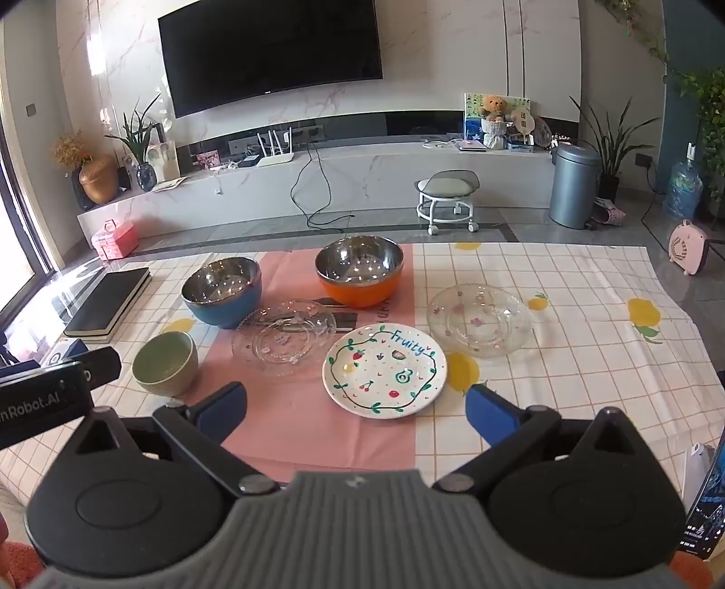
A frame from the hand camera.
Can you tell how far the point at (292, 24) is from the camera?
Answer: Approximately 4.1 feet.
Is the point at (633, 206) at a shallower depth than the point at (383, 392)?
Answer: No.
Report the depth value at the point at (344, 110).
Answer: Approximately 5.4 feet.
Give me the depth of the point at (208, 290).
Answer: Approximately 1.7 feet.
